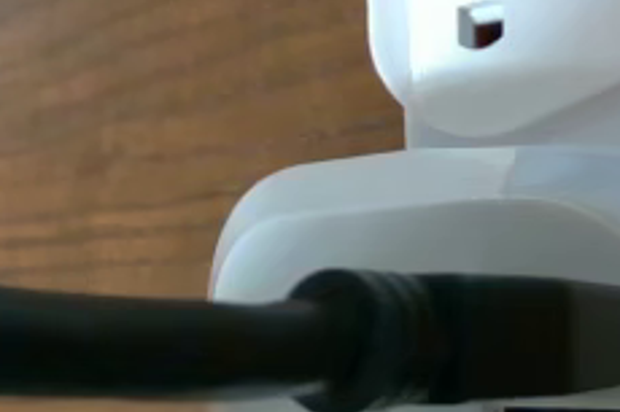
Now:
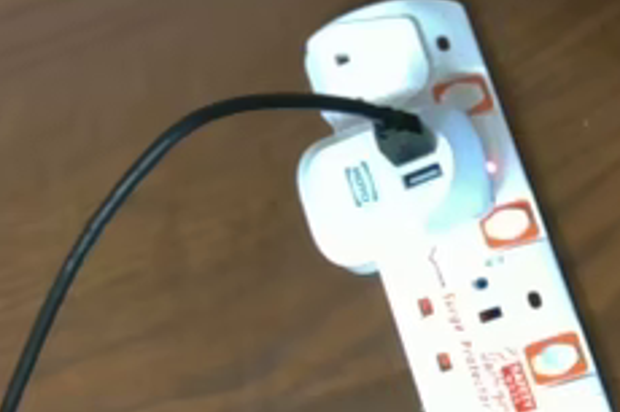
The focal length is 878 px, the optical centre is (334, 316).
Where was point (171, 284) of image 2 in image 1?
hidden
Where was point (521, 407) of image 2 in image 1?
out of view
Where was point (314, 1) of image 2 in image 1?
out of view
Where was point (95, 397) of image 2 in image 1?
out of view
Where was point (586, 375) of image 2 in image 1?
out of view
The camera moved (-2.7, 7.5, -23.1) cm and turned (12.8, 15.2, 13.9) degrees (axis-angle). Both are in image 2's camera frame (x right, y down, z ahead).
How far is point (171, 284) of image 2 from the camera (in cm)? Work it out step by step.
In image 1: hidden, so can't triangulate
Estimated depth: about 39.3 cm
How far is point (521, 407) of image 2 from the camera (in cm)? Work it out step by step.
In image 1: out of view, so can't triangulate
Estimated depth: about 32.3 cm
